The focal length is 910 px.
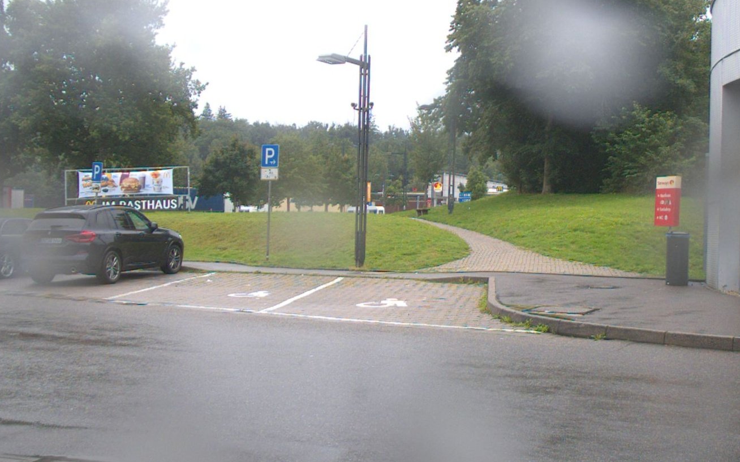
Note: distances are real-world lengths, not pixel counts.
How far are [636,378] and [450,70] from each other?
3669cm

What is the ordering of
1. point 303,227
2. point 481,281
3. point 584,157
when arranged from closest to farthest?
point 481,281 < point 303,227 < point 584,157

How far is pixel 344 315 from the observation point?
46.3 ft

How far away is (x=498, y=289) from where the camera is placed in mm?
16039

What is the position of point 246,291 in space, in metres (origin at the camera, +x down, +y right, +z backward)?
(1.13, -2.40, -18.23)

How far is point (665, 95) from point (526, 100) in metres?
6.59

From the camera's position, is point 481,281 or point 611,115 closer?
point 481,281

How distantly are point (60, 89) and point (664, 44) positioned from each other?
109 ft

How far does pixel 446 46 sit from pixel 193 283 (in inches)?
1119

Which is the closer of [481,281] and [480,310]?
[480,310]

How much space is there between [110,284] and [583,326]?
12.2 m

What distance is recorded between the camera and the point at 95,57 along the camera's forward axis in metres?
53.0

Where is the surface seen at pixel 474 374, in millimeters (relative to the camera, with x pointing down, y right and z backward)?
(1314, 1004, -8763)

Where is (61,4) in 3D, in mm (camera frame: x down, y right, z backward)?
(-11802, -16789, -51052)

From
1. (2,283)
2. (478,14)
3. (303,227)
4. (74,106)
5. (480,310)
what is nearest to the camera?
(480,310)

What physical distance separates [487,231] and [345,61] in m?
13.9

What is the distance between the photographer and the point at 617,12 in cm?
4441

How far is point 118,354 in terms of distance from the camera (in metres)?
10.2

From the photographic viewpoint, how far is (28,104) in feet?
167

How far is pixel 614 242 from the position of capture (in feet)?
88.6

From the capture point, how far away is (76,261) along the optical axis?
786 inches

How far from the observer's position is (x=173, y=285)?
20.0 metres

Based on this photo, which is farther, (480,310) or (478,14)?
(478,14)
